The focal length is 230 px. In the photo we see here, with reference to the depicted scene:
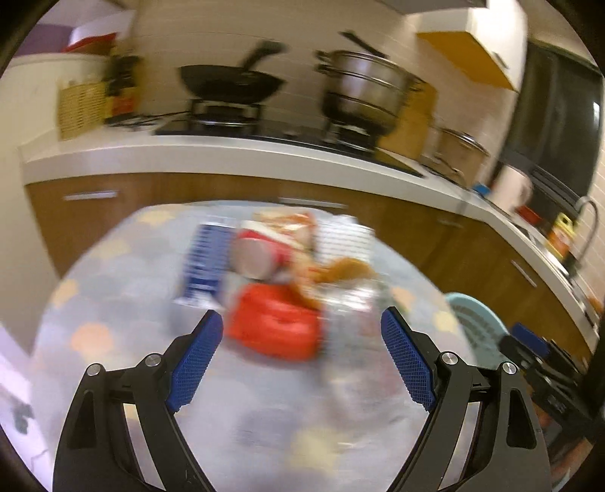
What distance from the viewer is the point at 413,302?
31.9 cm

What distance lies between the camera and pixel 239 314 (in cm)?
19.5

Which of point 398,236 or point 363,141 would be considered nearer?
point 398,236

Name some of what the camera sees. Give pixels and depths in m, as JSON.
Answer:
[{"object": "red wrapper", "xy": [273, 326], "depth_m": 0.192}, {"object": "basket", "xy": [477, 321], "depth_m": 0.463}]

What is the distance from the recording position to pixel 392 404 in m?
0.189

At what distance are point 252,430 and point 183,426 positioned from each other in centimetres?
5.9

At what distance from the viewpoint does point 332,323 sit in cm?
20.2

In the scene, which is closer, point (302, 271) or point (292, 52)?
point (302, 271)

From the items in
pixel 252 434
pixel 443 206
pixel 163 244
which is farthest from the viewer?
pixel 443 206

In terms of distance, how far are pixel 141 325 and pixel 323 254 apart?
251 millimetres

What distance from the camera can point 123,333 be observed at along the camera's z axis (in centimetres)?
17.1

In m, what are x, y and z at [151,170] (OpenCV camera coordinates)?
(-0.265, -0.142, 0.329)

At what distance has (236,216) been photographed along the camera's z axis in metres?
0.364

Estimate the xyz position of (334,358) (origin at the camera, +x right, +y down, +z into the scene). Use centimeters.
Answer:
(3.2, 10.8, 21.6)

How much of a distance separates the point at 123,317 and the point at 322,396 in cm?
21.7

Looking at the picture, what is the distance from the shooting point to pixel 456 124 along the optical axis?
102.2cm

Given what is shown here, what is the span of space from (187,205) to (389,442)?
42.9cm

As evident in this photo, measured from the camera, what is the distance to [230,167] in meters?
0.374
